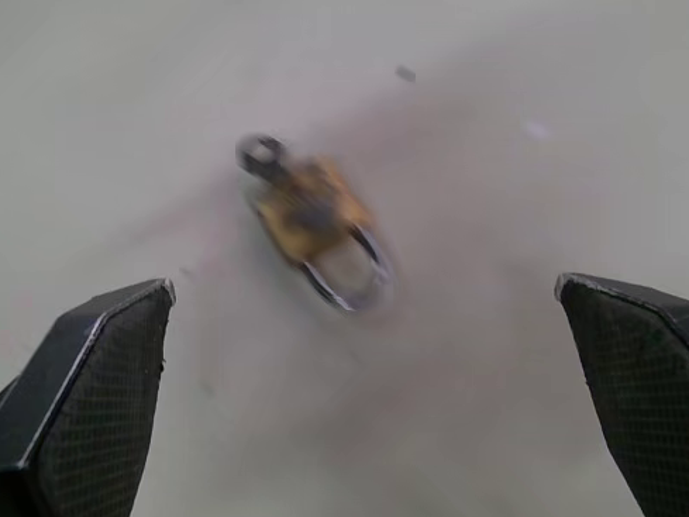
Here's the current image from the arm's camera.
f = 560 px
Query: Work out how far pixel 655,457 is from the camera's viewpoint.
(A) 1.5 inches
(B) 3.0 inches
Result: B
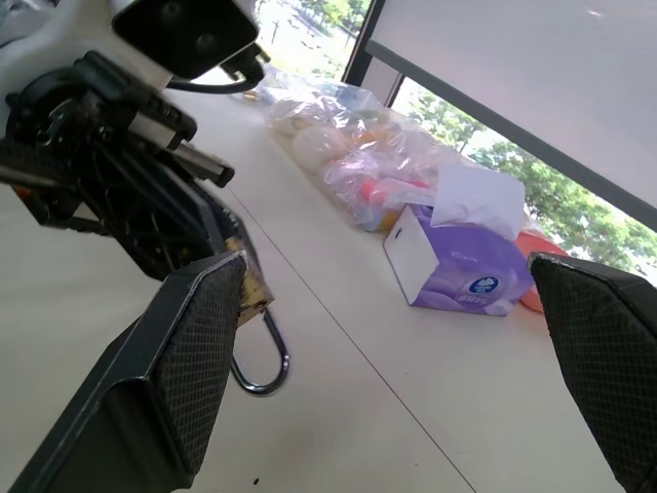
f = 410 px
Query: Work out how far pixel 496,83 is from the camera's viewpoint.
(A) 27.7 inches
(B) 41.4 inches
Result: A
